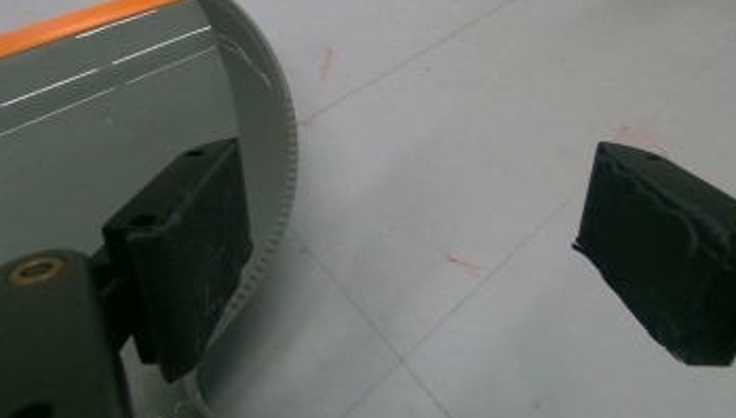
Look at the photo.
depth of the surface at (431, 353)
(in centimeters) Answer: about 15.2 centimeters
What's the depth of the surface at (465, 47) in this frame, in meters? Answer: about 0.214 meters
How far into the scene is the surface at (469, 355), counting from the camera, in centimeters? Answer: about 15.3 centimeters
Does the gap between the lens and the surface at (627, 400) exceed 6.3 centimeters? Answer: yes
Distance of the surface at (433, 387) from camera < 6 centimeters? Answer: no
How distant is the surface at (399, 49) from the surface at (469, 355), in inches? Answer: about 5.3 inches
